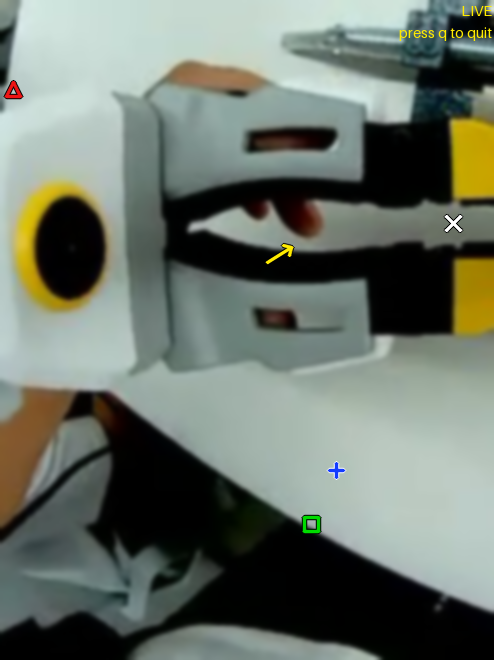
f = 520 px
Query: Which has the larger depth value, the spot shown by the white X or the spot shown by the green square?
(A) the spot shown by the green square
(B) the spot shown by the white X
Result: A
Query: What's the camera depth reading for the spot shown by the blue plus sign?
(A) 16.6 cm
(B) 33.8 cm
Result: B
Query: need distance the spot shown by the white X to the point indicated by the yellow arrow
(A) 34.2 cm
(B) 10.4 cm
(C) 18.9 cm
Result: B
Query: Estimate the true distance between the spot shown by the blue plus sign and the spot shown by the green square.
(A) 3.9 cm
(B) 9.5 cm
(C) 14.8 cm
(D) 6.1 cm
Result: D
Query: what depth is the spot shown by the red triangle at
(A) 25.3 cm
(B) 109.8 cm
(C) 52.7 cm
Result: C
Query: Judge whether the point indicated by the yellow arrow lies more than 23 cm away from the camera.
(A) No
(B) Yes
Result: B
